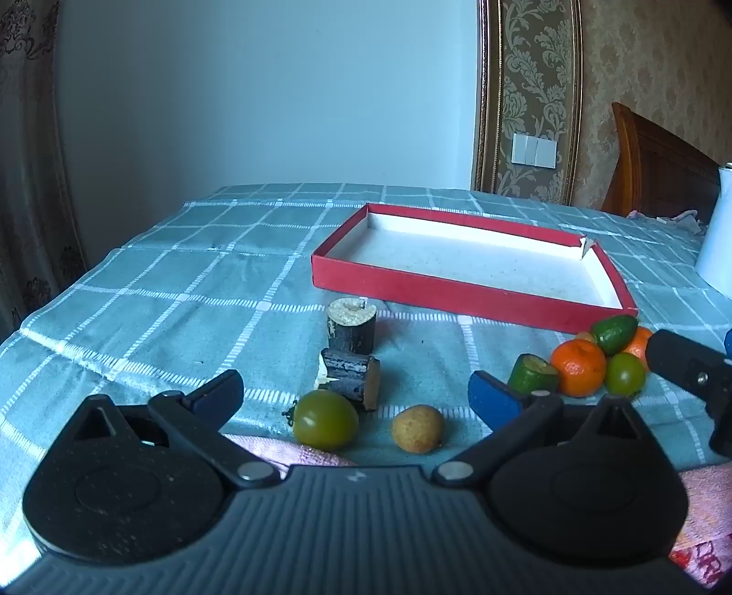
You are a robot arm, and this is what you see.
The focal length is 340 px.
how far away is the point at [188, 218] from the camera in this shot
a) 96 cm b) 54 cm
b
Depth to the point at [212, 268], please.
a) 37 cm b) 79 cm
a
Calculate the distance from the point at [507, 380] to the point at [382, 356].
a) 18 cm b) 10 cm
b
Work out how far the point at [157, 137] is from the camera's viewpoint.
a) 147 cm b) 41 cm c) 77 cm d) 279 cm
c
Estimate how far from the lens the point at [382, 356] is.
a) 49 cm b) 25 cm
b
